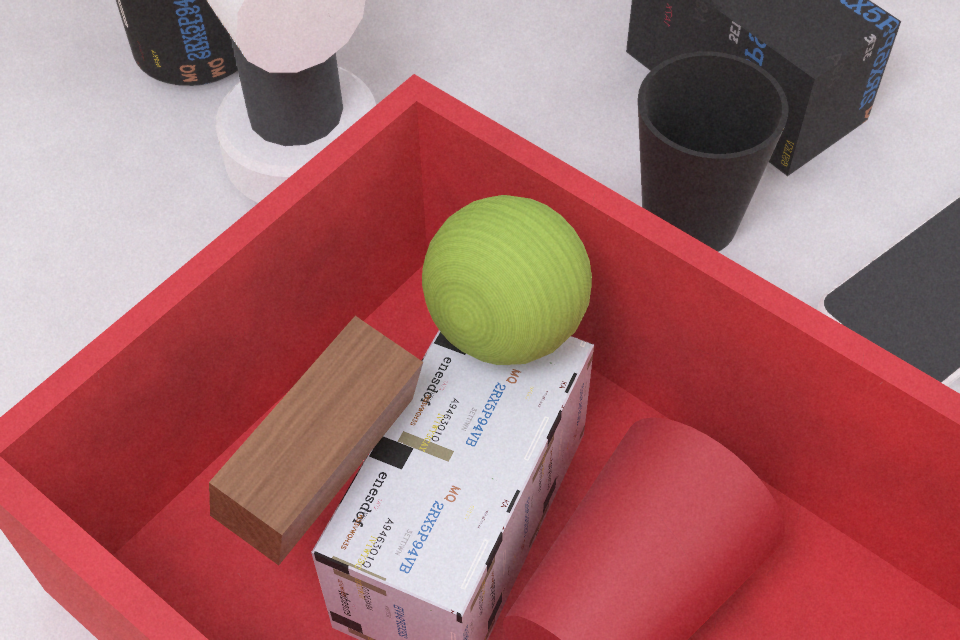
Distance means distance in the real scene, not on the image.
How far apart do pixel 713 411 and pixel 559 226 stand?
13.5 centimetres

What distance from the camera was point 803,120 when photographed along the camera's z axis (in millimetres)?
665

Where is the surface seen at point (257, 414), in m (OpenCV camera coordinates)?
(-0.107, 0.045, 0.607)

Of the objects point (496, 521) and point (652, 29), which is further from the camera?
point (652, 29)

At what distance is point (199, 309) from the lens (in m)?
0.521

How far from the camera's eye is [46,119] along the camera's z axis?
2.404ft

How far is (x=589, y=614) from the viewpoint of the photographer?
1.569 ft

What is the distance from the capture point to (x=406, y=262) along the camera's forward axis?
64.7 cm

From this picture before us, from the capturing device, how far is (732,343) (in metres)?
0.532

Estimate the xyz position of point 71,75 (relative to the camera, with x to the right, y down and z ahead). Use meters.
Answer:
(-0.244, -0.146, 0.754)

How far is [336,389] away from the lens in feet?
1.585

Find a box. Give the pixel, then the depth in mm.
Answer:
[789, 44], 654 mm

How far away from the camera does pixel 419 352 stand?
0.632m

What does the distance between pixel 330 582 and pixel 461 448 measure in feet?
0.244

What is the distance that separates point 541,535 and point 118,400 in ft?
0.645

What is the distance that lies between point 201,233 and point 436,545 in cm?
27.2

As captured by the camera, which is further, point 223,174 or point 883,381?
point 223,174
